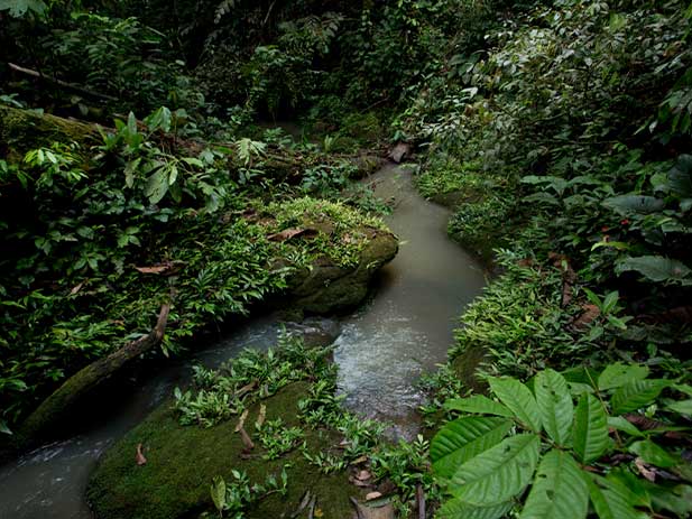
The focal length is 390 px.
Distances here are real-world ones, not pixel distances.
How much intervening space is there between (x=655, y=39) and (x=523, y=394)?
13.7 feet

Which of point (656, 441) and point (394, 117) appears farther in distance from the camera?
point (394, 117)

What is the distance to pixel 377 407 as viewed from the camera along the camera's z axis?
10.1 ft

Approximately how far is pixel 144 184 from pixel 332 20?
6.85 meters

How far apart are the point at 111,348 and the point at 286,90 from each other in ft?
25.5

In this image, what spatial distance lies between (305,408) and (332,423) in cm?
24

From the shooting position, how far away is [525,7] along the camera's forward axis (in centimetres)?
712

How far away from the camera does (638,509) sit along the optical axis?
36.2 inches

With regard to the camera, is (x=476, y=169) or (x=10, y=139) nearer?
(x=10, y=139)

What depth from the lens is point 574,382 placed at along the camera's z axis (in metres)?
1.34

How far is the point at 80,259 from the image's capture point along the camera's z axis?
12.5ft

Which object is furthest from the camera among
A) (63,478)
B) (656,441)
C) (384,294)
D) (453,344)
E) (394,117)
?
(394,117)

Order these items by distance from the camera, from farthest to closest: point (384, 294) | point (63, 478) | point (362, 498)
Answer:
point (384, 294) > point (63, 478) > point (362, 498)

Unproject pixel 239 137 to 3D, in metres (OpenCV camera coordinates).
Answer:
(-2.18, -2.49, 7.97)

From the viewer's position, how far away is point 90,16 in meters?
5.57

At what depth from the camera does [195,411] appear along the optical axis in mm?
2964

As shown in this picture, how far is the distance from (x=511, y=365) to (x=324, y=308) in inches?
81.6

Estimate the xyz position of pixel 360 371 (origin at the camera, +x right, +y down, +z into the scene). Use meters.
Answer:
(0.13, 1.02, 3.52)

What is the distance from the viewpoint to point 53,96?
5441mm

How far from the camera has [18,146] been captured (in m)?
3.84

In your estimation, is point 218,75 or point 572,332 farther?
point 218,75

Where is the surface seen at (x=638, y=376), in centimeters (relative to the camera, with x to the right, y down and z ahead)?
(84, 34, 112)

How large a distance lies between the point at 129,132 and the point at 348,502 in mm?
4248
